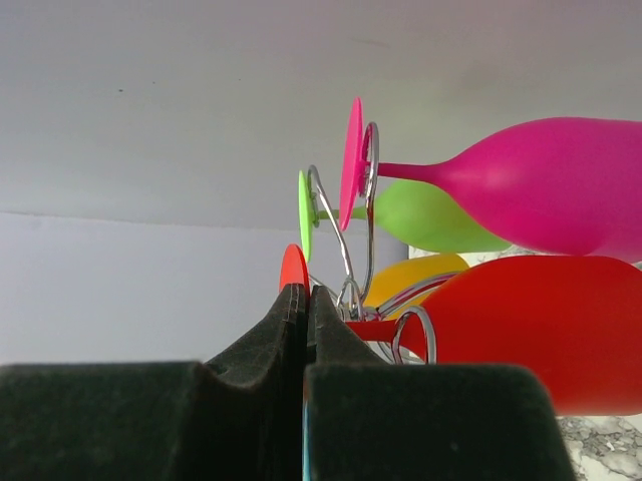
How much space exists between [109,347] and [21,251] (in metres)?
0.254

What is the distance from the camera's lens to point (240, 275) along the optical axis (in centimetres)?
85.4

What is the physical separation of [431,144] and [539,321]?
305mm

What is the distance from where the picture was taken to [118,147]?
427mm

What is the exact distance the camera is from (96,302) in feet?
2.542

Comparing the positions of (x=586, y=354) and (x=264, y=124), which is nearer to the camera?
(x=586, y=354)

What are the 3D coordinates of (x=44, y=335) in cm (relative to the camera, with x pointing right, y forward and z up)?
(-53.5, 74.3, -17.6)

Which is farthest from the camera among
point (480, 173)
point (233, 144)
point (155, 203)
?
point (155, 203)

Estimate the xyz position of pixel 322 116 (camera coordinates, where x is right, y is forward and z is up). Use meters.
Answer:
(-0.002, 0.368, 0.119)

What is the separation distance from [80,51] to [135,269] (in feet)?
1.994

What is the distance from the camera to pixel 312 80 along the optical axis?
0.310 meters

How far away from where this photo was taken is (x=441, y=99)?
0.342 m

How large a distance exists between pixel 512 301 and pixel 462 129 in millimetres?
275

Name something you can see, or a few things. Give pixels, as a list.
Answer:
- rack (370, 200)
- red wine glass (523, 331)

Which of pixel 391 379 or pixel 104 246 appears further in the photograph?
pixel 104 246

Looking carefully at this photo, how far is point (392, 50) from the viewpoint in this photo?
277mm

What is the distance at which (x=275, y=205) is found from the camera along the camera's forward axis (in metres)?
0.695

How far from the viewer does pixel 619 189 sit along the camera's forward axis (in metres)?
0.198
